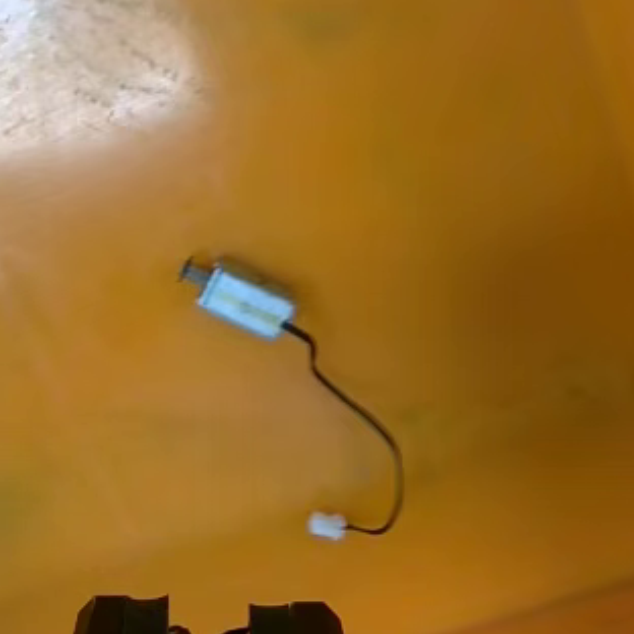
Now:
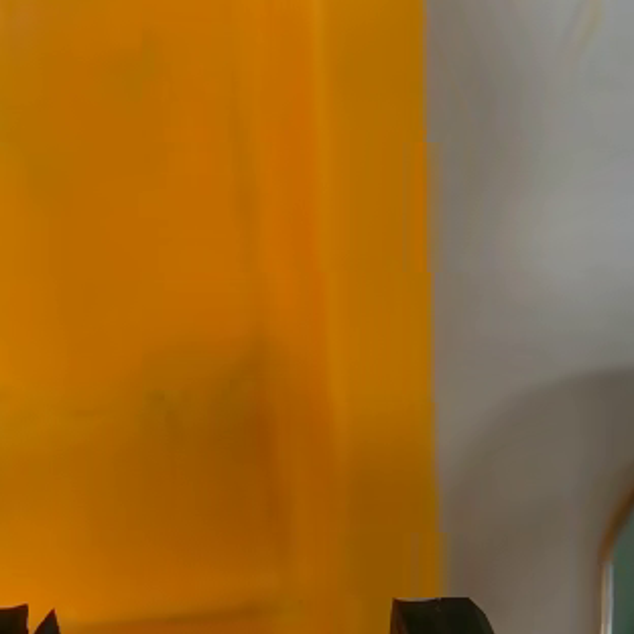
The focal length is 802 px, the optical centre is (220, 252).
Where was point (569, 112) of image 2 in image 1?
out of view
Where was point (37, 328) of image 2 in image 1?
[457, 339]
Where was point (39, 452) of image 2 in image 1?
[479, 449]
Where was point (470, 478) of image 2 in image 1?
out of view
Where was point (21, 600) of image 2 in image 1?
[487, 587]
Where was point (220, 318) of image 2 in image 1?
[627, 289]
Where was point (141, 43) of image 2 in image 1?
[502, 62]
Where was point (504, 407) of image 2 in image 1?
out of view
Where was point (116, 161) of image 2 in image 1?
[501, 172]
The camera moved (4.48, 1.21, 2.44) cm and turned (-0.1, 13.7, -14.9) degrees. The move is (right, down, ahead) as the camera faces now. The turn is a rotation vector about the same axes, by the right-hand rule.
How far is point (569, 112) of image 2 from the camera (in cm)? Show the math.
Match in image 1: out of view, so can't triangulate
Depth ≈ 17.7 cm
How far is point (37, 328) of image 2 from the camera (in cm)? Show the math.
Match in image 1: (457, 339)
Lens distortion: small
Without the rotation = (457, 339) rotated by (0.1, -13.7, 14.9) degrees = (232, 366)
Disparity in x = 232 - 37 = 195 px
Pixels from centre = 232 - 220 = 12 px
Depth = (focal length * move right - pixels from centre * move ahead) / disparity = (802 * 4.48 - 12 * 2.44) / 195 = (3592.96 - 29.28) / 195 = 3563.68 / 195 = 18.3 cm
